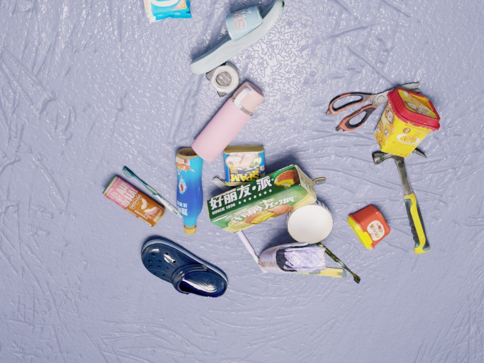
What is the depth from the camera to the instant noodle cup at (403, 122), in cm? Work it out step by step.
Edge pixels: (419, 93), (397, 155)
Actual span parallel to the image plane ≈ 15.2 cm
Apparent span = √((419 - 397)² + (155 - 93)²) = 66 px
Focal length ≈ 490 px
Depth = focal length × actual span / apparent span = 490 × 15.2 / 66 = 112.8 cm
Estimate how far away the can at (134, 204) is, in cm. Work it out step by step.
Edge pixels: (108, 183), (160, 219)
Actual span parallel to the image plane ≈ 15.3 cm
Apparent span = √((160 - 108)² + (219 - 183)²) = 63 px
Depth = focal length × actual span / apparent span = 490 × 15.3 / 63 = 119.0 cm
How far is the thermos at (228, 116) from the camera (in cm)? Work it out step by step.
Edge pixels: (256, 86), (199, 156)
Actual span parallel to the image plane ≈ 20.4 cm
Apparent span = √((256 - 199)² + (156 - 86)²) = 90 px
Depth = focal length × actual span / apparent span = 490 × 20.4 / 90 = 111.1 cm
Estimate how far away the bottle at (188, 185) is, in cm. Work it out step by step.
Edge pixels: (188, 146), (191, 234)
Actual span parallel to the image plane ≈ 21.2 cm
Apparent span = √((191 - 188)² + (234 - 146)²) = 88 px
Depth = focal length × actual span / apparent span = 490 × 21.2 / 88 = 118.0 cm
